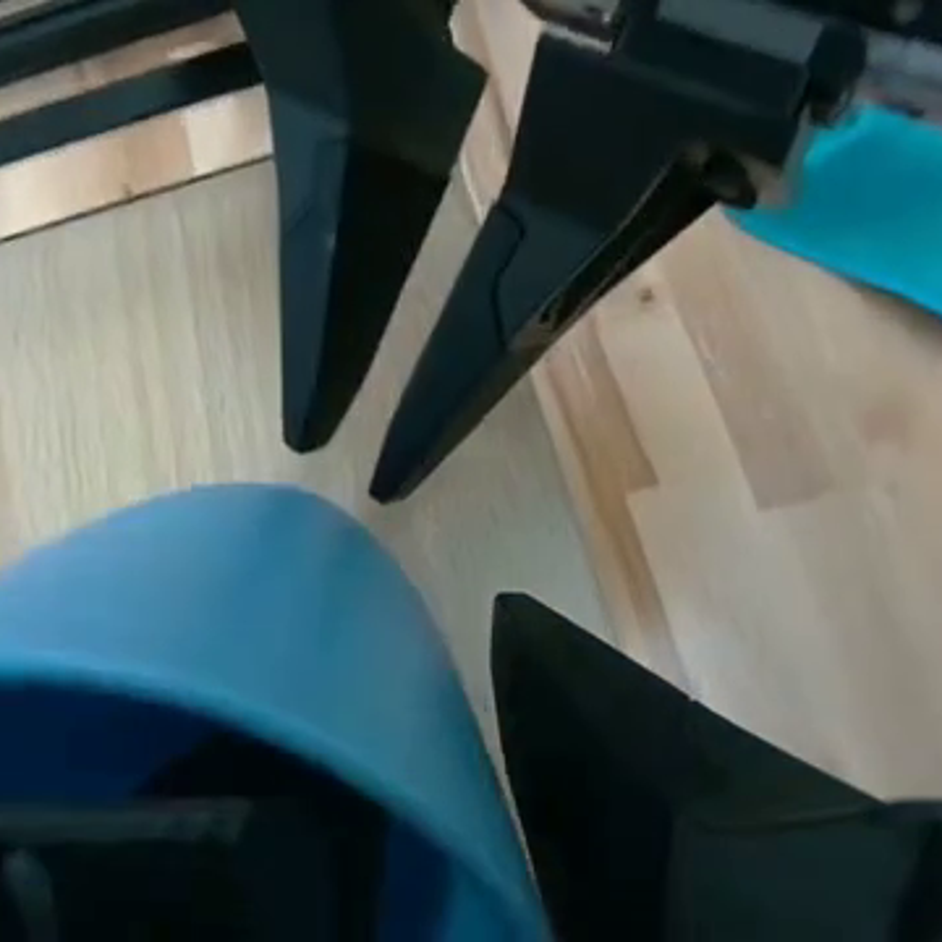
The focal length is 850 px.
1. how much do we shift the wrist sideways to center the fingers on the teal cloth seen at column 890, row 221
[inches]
7.4 inches to the right
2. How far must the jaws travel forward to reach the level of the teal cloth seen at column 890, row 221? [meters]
~0.235 meters
